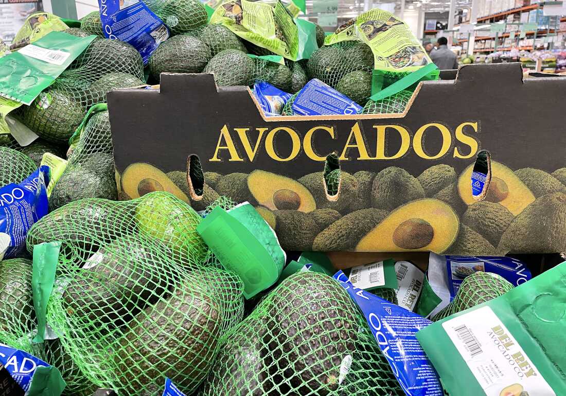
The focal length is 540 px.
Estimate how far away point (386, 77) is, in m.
0.647
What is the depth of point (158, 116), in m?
0.525
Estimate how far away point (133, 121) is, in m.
0.530
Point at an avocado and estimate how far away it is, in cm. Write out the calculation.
Location: (115, 283)
Edge pixels: (67, 315), (164, 252)
Apparent span = √((164 − 67)² + (315 − 252)²) = 116 px
Actual span ≈ 9.5 cm
Distance from the camera = focal length × actual span / apparent span = 540 × 9.5 / 116 = 44.2 cm
